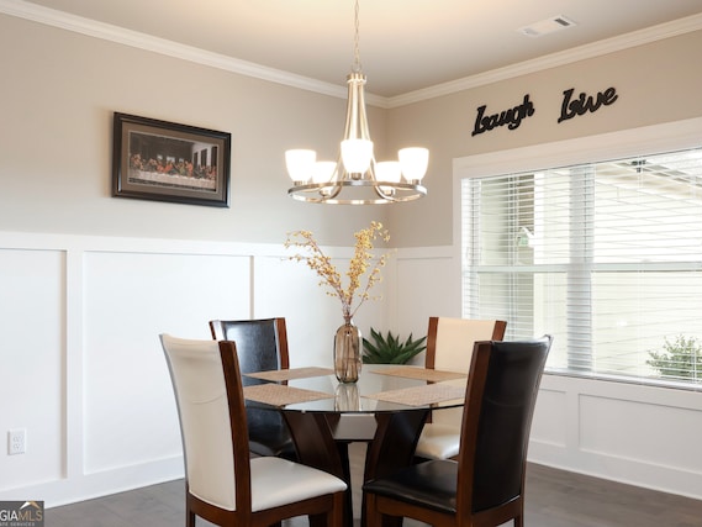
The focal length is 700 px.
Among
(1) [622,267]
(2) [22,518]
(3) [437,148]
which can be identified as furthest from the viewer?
(3) [437,148]

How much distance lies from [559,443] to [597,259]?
1.15m

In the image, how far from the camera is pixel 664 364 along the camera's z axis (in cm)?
386

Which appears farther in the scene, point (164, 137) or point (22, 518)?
point (164, 137)

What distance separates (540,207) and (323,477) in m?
2.62

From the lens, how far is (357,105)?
9.30 ft

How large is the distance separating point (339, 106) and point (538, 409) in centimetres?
251

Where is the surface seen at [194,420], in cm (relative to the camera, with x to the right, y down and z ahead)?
(-53, 53, 236)

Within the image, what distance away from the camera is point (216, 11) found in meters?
3.59

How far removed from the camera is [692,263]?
148 inches

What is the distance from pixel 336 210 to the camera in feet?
16.5

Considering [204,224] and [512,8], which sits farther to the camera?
[204,224]

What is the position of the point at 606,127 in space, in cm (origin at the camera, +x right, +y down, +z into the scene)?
(150, -80, 406)

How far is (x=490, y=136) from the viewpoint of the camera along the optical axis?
4668 mm

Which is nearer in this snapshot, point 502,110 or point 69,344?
point 69,344

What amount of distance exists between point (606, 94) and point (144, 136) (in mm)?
2679

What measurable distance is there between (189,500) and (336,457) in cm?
58

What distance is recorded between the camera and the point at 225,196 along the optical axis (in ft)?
14.2

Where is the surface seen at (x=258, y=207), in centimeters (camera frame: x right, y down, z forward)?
(-60, -36, 455)

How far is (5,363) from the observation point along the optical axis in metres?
3.47

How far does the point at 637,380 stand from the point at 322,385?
2.07 metres

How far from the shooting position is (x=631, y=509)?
3487 mm

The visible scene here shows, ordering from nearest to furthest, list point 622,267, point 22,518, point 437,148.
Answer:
point 22,518
point 622,267
point 437,148
